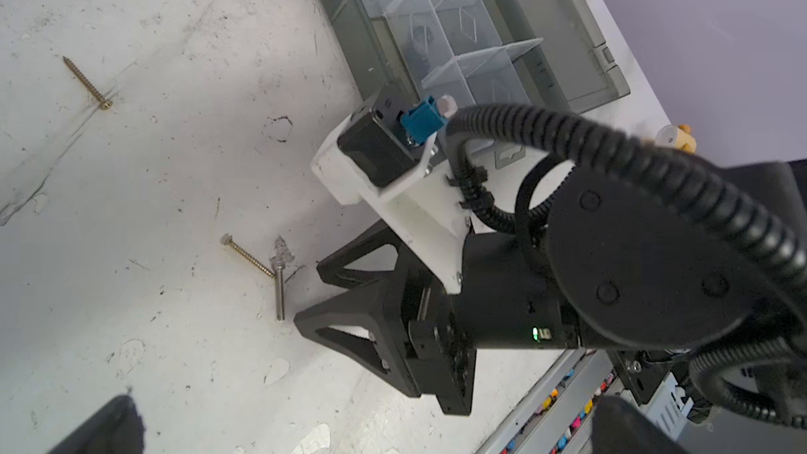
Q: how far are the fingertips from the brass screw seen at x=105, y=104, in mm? 266 millimeters.
